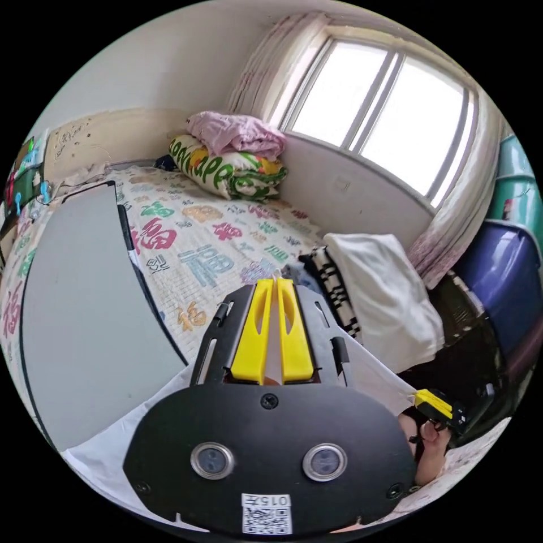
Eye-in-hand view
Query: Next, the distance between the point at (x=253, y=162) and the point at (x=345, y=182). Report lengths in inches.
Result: approx. 42in
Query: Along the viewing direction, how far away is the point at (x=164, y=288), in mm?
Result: approx. 605mm
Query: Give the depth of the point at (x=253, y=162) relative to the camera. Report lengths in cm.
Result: approx. 144cm
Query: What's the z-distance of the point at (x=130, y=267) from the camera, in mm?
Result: approx. 572mm
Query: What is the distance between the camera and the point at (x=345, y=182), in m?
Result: approx. 1.54m
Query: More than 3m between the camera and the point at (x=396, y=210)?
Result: no
